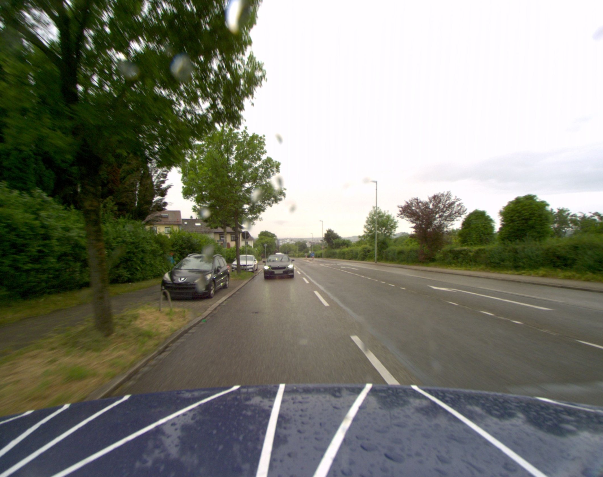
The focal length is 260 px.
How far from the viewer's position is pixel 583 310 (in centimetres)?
703

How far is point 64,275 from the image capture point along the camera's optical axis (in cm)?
808

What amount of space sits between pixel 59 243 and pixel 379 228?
3280 cm

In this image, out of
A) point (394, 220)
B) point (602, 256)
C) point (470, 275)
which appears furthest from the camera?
point (394, 220)

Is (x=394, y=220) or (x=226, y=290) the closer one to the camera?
(x=226, y=290)

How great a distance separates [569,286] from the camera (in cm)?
1139

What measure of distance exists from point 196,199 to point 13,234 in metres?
9.74

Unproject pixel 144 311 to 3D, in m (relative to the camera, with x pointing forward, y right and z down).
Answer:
(6.93, -4.54, 2.08)

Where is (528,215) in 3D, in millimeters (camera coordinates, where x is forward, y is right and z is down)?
(16209, 13151, -1301)

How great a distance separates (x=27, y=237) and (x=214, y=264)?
5245mm

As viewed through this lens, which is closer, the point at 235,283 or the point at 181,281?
the point at 181,281

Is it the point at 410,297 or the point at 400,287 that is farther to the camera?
the point at 400,287

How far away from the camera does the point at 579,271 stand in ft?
42.1

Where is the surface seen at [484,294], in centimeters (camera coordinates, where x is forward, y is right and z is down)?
(968, 655, 203)

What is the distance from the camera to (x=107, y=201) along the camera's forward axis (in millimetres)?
10693

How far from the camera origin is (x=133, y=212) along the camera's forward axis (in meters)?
14.7

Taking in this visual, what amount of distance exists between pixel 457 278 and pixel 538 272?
12.7ft

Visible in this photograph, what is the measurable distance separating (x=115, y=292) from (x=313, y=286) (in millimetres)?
8303

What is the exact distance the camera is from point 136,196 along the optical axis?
1281cm

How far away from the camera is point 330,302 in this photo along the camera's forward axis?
8.15m

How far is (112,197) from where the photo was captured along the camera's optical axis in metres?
12.0

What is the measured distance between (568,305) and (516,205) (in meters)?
11.2

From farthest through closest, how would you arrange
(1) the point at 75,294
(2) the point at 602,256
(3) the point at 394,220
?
(3) the point at 394,220, (2) the point at 602,256, (1) the point at 75,294
